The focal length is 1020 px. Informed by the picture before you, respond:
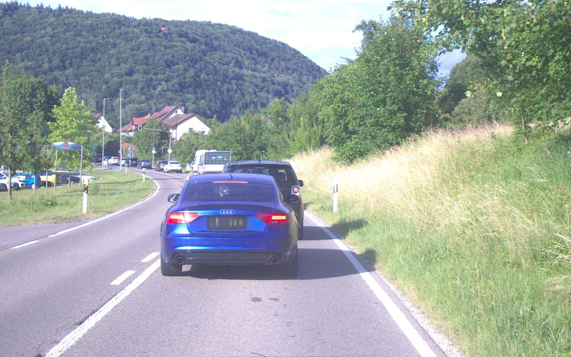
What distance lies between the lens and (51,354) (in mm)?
8041

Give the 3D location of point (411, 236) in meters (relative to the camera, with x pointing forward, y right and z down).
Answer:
(17.61, 2.17, 0.99)

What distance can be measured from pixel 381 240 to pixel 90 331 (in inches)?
396

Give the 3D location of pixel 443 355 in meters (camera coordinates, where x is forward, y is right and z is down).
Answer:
(8.19, 1.27, 1.41)

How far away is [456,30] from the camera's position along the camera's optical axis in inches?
886

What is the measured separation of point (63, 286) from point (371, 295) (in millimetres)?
3751

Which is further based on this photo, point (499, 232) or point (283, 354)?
point (499, 232)

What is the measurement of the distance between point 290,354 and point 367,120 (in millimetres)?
50203

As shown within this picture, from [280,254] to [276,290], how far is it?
56cm

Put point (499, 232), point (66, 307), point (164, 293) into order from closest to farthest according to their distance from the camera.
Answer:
point (66, 307)
point (164, 293)
point (499, 232)

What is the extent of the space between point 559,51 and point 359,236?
18.4 feet

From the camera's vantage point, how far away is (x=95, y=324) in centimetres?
964

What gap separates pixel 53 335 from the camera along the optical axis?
29.5 ft

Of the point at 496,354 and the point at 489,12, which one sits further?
the point at 489,12

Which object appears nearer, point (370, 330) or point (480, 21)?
point (370, 330)

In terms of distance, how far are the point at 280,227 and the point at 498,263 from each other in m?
3.20

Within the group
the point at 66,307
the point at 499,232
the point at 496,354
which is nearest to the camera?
the point at 496,354

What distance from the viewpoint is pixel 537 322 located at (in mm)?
8841

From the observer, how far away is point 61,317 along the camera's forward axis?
9995 mm

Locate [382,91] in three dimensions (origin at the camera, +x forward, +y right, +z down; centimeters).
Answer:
(5131, 485, -434)

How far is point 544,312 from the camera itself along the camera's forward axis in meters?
9.13

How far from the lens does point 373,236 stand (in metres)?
20.3

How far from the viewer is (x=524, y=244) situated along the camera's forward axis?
14160 mm
